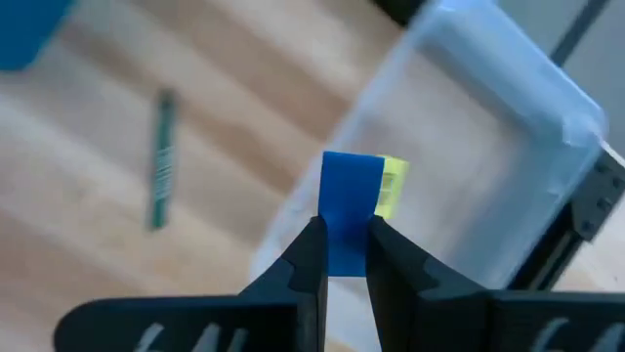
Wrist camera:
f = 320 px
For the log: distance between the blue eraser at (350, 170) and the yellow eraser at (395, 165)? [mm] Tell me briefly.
About 131 mm.
